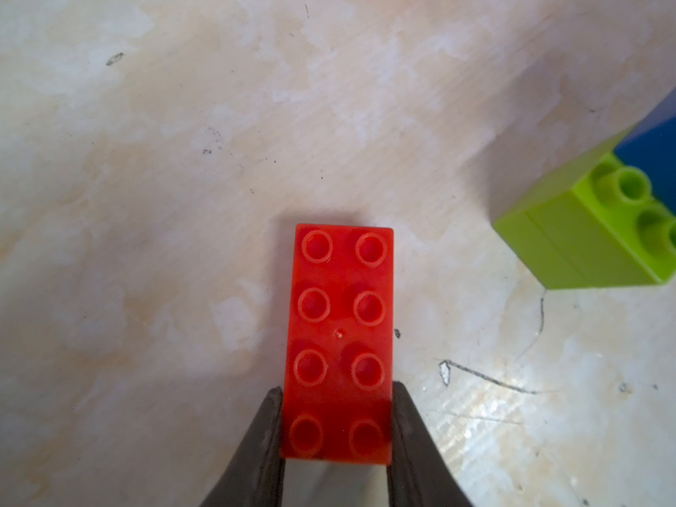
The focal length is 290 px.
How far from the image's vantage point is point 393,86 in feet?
0.396

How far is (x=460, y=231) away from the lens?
0.113 metres

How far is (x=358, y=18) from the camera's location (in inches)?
4.90

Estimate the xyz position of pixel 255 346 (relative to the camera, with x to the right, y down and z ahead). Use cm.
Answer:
(-2.9, 3.1, 10.2)

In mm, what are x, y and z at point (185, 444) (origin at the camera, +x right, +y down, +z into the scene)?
(-51, 59, 97)

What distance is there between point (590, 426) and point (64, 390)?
183 mm

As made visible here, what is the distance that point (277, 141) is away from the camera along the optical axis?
114mm

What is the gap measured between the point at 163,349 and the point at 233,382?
2.7cm

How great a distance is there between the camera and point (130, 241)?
0.343ft

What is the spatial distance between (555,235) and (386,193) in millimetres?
56

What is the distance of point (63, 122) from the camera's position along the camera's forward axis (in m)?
0.109

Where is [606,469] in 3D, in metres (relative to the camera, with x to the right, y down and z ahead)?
(0.092, 0.070, 0.104)

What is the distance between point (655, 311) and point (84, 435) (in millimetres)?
209

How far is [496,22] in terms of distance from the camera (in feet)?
0.422

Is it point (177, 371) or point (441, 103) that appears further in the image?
point (441, 103)

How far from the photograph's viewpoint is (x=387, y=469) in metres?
0.091

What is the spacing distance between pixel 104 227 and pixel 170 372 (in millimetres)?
56

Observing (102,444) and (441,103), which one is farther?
(441,103)

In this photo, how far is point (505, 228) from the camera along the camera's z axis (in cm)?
10.9

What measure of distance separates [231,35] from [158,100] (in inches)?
1.61
